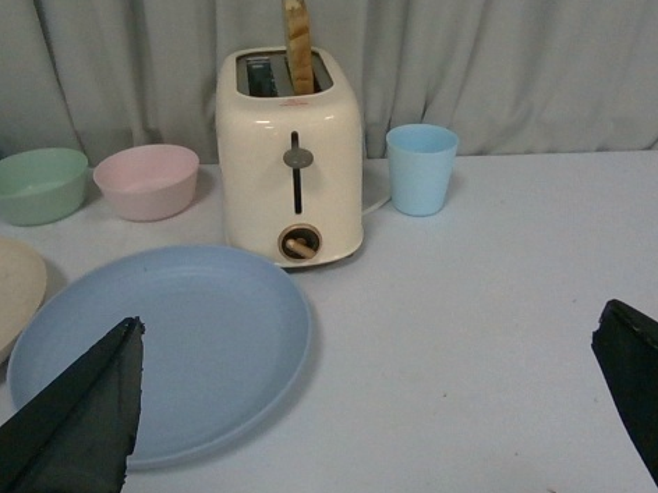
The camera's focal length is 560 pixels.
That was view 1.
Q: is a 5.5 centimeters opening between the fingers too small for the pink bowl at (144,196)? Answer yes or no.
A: Yes
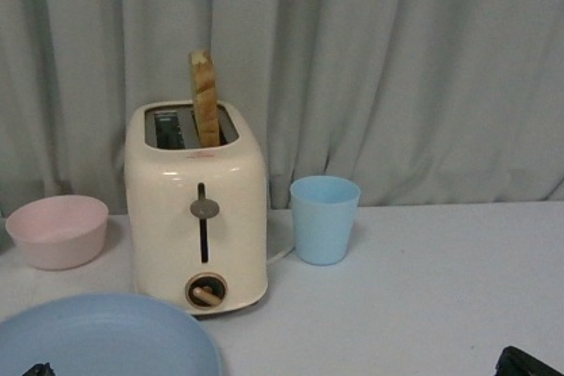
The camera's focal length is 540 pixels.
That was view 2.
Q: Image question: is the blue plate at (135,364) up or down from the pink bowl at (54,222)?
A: Down
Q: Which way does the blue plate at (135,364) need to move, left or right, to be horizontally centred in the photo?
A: Right
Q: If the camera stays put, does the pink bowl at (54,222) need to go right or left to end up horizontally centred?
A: Right
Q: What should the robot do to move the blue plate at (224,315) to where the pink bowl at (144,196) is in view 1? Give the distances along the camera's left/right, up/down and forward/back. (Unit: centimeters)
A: Left by 10.4 centimeters, up by 10.2 centimeters, forward by 11.9 centimeters
